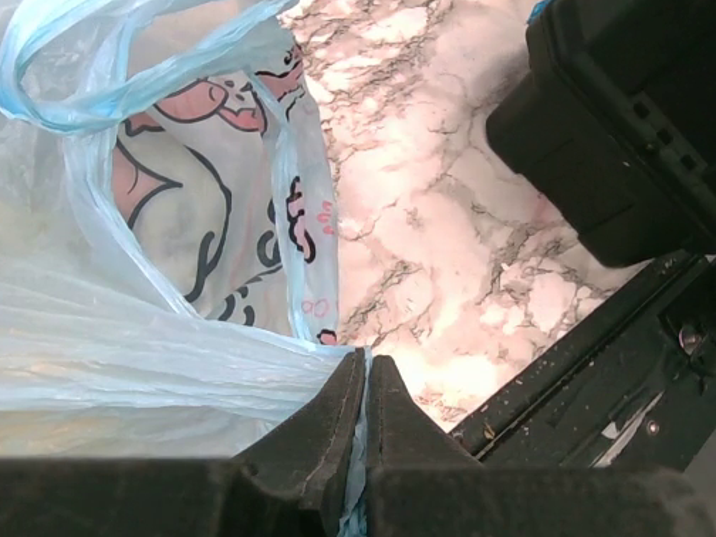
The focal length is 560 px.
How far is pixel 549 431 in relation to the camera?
403mm

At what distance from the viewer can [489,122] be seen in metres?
0.465

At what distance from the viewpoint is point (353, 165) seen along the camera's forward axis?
16.21 inches

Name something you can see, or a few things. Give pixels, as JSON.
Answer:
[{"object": "bag", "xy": [120, 277]}]

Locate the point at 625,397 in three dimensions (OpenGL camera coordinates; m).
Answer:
(0.220, -0.106, -0.438)

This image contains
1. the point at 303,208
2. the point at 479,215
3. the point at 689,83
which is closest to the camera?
the point at 303,208

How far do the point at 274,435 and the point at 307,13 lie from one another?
1.368 ft

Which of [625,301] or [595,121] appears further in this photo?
[625,301]

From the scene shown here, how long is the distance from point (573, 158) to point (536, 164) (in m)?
0.038

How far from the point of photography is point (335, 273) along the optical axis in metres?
0.278

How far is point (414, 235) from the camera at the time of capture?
0.412 metres

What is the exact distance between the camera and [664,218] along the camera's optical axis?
0.394 metres

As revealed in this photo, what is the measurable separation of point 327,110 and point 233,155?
90 mm

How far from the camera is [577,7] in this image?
363mm

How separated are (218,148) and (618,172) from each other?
0.913 ft

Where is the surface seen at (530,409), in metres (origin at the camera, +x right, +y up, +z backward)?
(0.129, -0.106, -0.403)

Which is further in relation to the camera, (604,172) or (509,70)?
(509,70)

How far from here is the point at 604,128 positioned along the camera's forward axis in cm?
37.4
